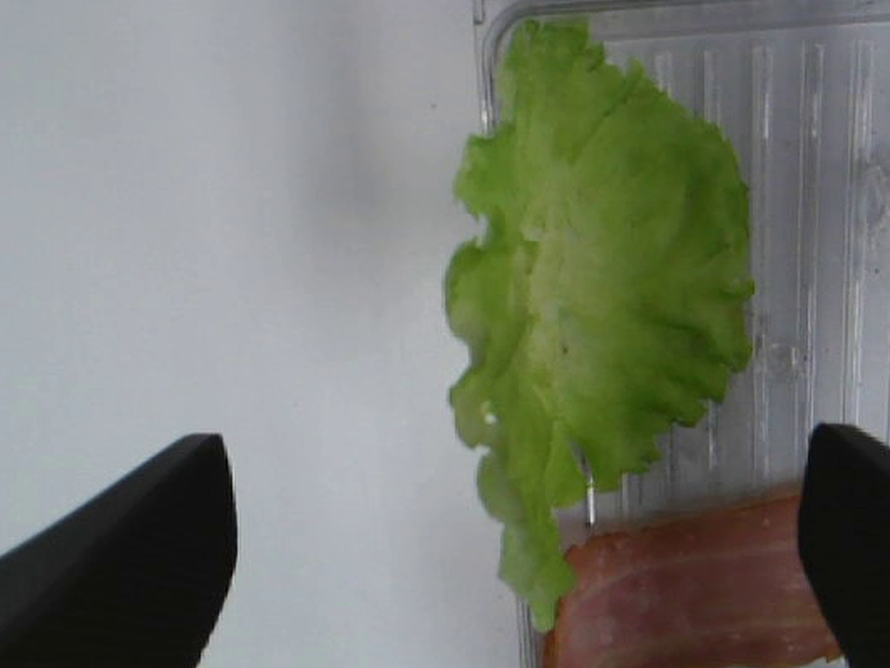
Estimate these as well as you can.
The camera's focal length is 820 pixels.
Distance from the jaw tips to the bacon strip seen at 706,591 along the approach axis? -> 6.9 centimeters
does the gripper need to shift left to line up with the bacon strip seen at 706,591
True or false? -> false
